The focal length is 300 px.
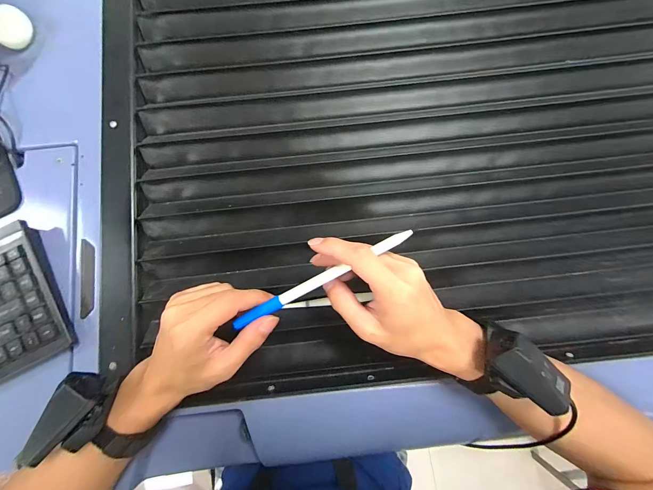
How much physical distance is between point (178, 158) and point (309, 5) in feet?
0.871

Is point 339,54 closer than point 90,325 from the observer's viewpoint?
No

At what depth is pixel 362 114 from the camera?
378 mm

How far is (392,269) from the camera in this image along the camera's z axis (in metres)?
0.236

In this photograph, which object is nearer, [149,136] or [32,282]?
[32,282]

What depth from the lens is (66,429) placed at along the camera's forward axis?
0.770ft

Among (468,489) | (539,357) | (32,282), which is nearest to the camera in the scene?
(539,357)

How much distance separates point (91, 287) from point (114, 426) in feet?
0.510

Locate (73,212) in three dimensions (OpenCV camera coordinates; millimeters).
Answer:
(-295, -38, 347)

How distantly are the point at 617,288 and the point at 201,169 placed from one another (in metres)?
0.496

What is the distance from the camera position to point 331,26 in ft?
1.279

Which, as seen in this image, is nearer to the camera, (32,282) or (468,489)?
(32,282)

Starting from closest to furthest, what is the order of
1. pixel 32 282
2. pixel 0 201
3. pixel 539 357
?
1. pixel 539 357
2. pixel 32 282
3. pixel 0 201

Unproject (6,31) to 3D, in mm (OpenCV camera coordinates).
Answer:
(-428, -285, 397)

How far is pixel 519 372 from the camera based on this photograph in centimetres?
22.4

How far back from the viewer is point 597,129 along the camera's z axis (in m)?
0.360

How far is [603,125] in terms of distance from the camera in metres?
0.359

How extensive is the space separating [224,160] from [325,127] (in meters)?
0.134

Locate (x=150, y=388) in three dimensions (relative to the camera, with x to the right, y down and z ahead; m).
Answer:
(-0.152, 0.124, 0.257)

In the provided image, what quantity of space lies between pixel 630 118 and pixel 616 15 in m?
0.138

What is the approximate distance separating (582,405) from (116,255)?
0.494 metres

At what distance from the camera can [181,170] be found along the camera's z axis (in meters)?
0.362

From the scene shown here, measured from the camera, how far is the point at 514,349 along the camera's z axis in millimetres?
221
